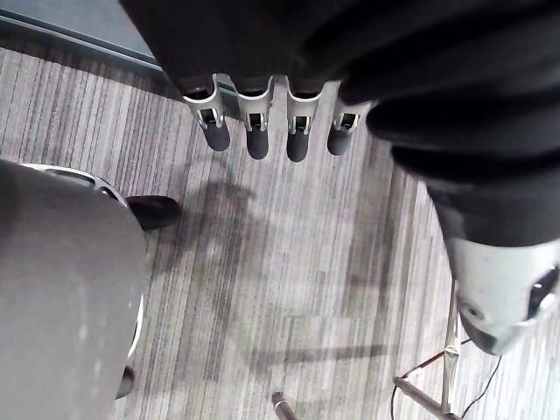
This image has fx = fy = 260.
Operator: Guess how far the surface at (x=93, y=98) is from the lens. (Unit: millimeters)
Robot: about 510 mm
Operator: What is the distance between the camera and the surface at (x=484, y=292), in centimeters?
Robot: about 9.7 cm
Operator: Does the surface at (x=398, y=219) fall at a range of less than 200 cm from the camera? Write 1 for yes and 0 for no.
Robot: 1
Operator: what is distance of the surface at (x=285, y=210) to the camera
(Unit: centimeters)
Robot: about 66.2 cm
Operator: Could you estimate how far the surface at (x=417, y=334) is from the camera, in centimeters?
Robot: about 82.5 cm
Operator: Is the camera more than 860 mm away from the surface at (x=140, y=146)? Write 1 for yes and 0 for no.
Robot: 0
